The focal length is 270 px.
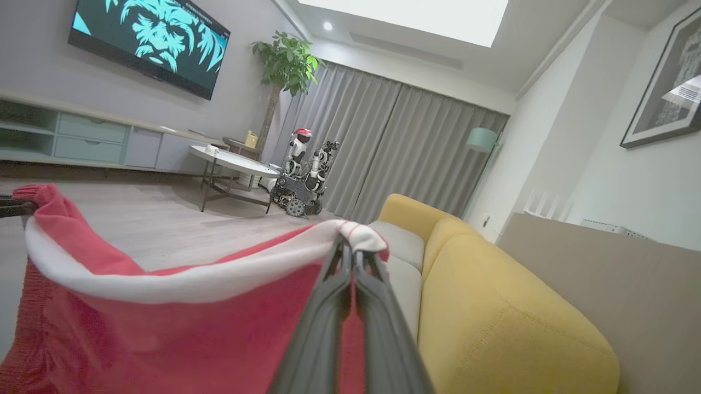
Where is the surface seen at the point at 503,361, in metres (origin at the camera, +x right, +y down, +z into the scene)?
(0.297, 0.280, 0.522)

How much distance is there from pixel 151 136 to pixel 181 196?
514 millimetres

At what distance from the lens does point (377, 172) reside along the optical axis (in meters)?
3.809

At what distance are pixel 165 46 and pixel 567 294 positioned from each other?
3.080 meters

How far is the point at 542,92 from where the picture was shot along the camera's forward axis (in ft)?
7.203

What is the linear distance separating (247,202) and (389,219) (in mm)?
1526

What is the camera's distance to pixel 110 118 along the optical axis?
1785 mm

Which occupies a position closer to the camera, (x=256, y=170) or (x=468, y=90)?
(x=256, y=170)

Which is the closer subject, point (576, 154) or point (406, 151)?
point (576, 154)

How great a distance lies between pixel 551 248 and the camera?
3.410ft

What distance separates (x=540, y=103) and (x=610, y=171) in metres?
1.074

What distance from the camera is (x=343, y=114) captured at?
388.9 centimetres

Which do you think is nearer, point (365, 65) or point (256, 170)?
point (256, 170)

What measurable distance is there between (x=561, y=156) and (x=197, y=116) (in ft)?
10.390

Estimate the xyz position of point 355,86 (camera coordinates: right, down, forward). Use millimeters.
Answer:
(55, -1874, 3817)

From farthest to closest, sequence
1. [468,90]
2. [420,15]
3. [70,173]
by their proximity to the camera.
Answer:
1. [468,90]
2. [420,15]
3. [70,173]

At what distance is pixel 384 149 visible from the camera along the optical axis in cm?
375.6

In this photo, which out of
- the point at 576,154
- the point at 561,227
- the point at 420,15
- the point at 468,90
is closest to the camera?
the point at 561,227

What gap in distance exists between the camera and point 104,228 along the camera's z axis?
142.6 centimetres

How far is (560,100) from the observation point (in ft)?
5.352

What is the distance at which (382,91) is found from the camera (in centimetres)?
371.9

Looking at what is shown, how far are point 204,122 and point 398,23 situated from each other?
229.8 cm

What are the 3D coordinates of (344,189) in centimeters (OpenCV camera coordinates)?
(-9.5, -42.9, 395.1)
